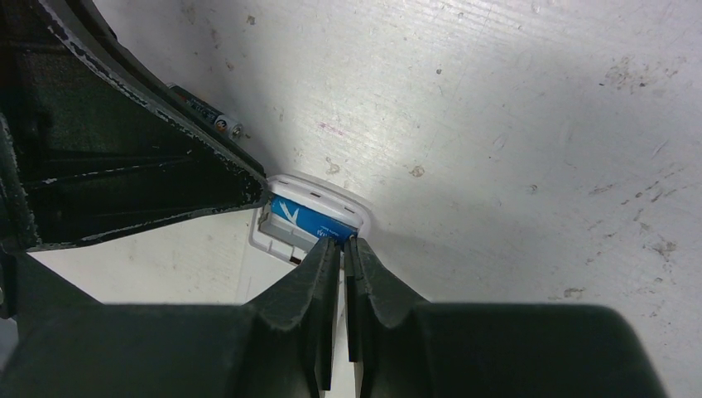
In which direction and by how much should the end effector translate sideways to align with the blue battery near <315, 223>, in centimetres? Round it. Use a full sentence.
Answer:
To be in line with the blue battery near <315, 223>, the fingertips should slide 1 cm to the left.
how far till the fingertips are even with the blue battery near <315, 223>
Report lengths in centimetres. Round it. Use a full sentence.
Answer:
Projected onto the approach axis, the distance from the fingertips to the blue battery near <315, 223> comes to 1 cm.
